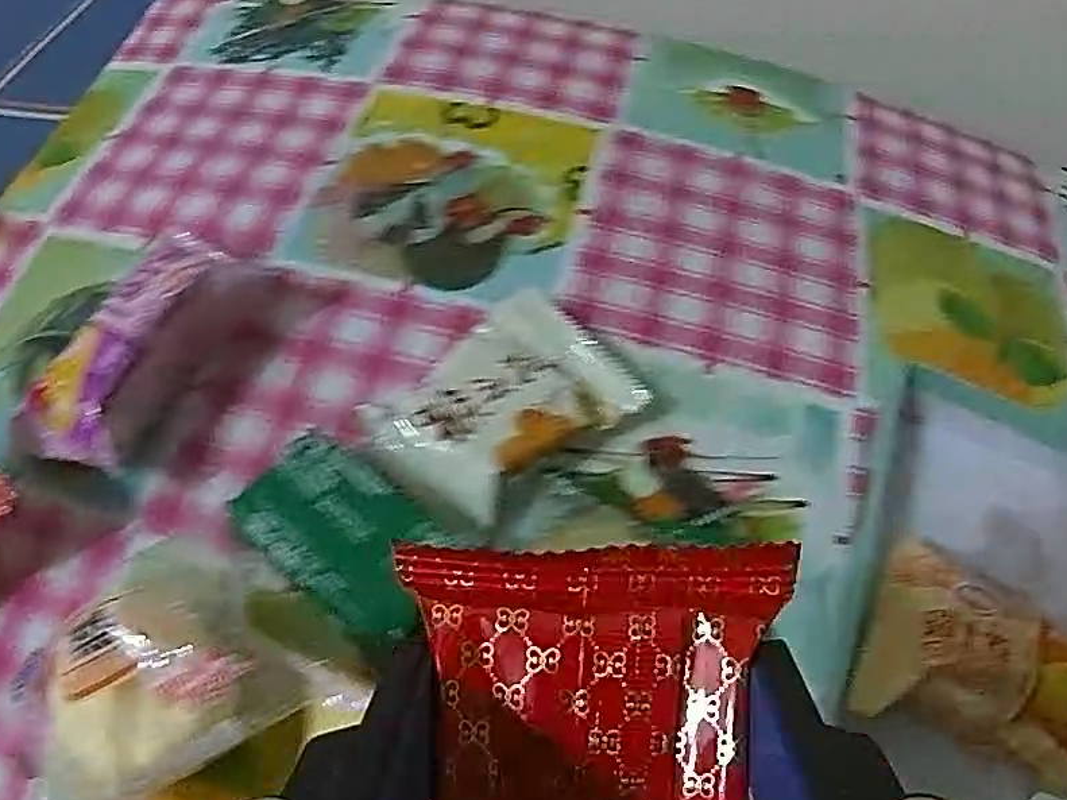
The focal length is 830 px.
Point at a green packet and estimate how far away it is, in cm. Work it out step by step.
Location: (319, 537)
Edges: (303, 594), (386, 481)
Size in the image = √((386 − 303)² + (594 − 481)²) = 140 px
Actual size ≈ 4.4 cm
Distance = focal length × actual size / size in the image = 830 × 4.4 / 140 = 26.1 cm
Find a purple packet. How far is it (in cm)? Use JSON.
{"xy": [143, 362], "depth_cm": 25.5}
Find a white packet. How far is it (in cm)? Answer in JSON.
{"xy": [507, 409], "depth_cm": 28.0}
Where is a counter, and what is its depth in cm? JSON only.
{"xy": [723, 240], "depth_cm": 35.3}
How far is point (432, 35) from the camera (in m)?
0.402
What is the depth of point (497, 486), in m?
0.269
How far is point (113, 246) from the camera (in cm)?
31.7
